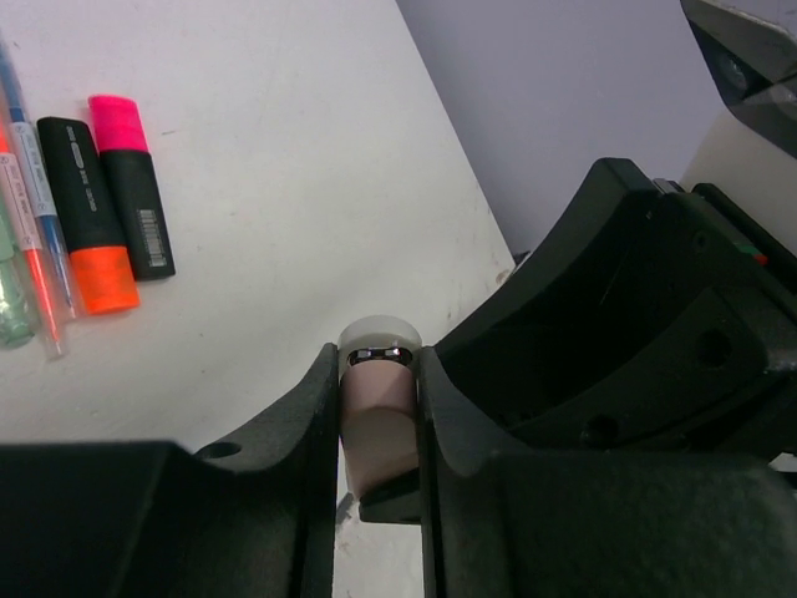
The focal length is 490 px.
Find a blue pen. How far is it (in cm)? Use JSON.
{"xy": [29, 155], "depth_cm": 23.9}
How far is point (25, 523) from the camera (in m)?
0.031
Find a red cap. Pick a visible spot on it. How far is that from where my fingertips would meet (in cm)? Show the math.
Where the fingertips would meet: at (379, 383), depth ≈ 14.8 cm
Red cap: at (115, 115), depth ≈ 26.8 cm
Forward = object depth - fingertip depth = 26.8 - 14.8 = 12.0 cm
Right of the fingertips ≈ -15.4 cm
Down from the fingertips ≈ -12.9 cm
Distance = sqrt(forward^2 + right^2 + down^2) = sqrt(12.0^2 + (-15.4)^2 + (-12.9)^2) = 23.4 cm
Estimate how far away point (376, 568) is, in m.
0.344
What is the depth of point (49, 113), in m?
0.255
